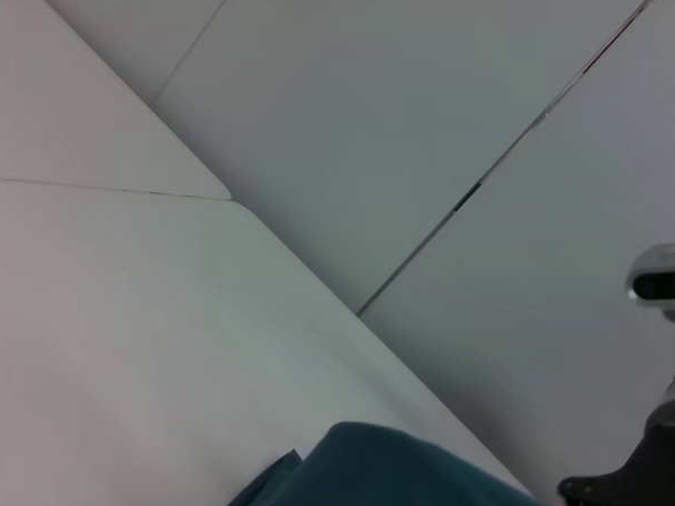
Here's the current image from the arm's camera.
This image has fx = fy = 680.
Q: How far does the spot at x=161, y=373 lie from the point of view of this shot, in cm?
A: Depth: 43.3 cm.
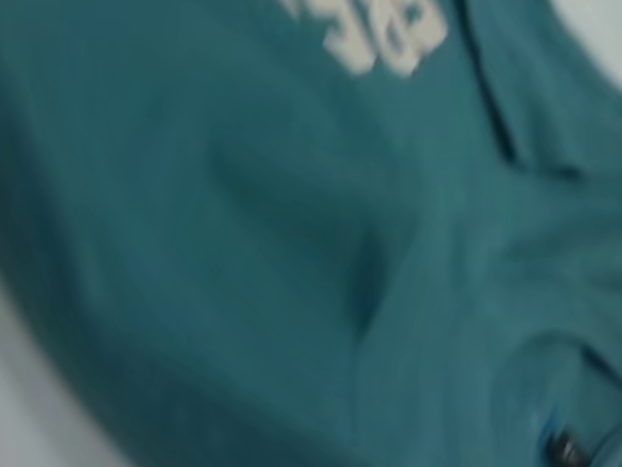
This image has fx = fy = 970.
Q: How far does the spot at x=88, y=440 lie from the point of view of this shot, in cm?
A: Depth: 18.6 cm.
